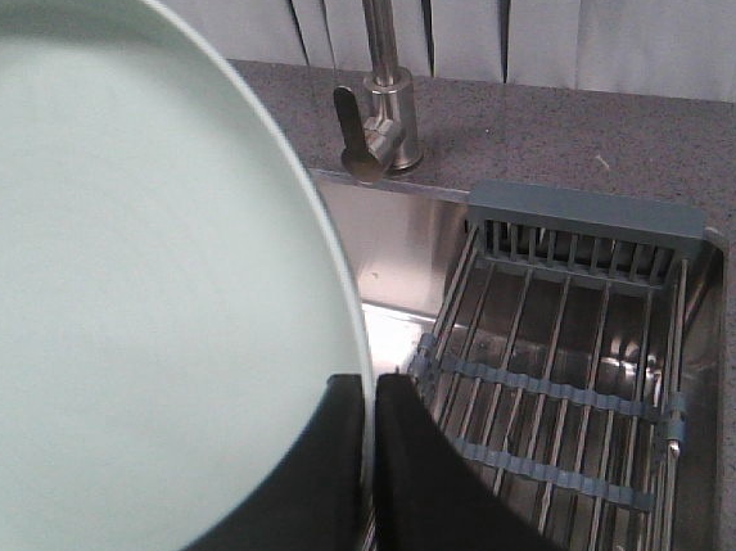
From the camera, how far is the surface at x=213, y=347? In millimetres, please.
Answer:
148 mm.
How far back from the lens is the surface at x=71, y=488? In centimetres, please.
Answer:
15.9 cm.
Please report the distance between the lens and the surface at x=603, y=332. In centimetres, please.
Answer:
53.9 cm.
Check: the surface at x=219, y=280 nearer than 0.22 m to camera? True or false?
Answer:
True.
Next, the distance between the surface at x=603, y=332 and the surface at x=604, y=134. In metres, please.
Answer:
0.195 m.
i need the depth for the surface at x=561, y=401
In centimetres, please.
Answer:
50.7 cm.
